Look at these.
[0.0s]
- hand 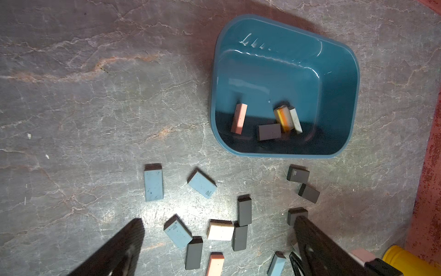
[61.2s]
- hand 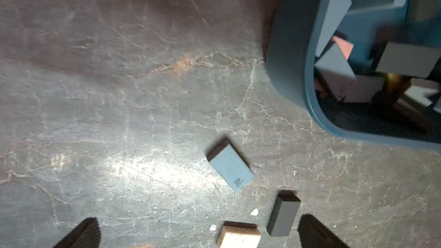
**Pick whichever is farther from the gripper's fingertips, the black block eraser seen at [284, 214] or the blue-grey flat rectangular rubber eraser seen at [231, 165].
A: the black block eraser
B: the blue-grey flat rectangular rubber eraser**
A

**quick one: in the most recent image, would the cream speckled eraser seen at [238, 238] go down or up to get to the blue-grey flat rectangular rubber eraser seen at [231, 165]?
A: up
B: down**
A

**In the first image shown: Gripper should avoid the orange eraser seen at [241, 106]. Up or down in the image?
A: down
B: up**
A

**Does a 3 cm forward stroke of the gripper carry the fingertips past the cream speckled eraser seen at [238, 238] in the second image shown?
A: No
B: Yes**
A

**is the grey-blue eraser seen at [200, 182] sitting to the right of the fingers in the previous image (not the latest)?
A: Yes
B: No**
B

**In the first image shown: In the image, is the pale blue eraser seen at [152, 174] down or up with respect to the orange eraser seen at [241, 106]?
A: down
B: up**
A

